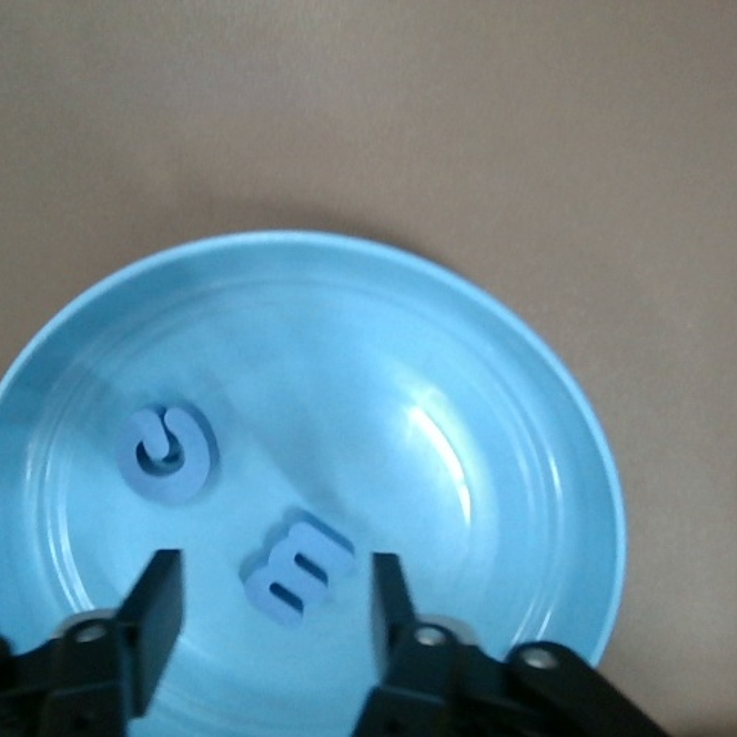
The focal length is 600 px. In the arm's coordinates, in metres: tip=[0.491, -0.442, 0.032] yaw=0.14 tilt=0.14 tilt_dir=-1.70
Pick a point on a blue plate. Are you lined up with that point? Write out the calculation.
Blue plate: at (367, 395)
Where the gripper would land: (284, 548)
Error right in the image ≈ 0.026 m
Error up in the image ≈ 0.050 m
Image right, in the arm's axes = (cos(yaw), sin(yaw)) = (cos(0.14), sin(0.14)) = (0.990, 0.140)
Image up, in the arm's axes = (-sin(yaw), cos(yaw)) = (-0.140, 0.990)
Move = error right × image right + error up × image up = 0.026 × (0.990, 0.140) + 0.050 × (-0.140, 0.990) = (0.019, 0.053) m
Goal = tip + move = (0.491, -0.442) + (0.019, 0.053) = (0.510, -0.389) m
Length of the move = √(0.019² + 0.053²) = 0.056 m
Lined up (within 0.02 m)? 0.056 ≥ 0.02, so no
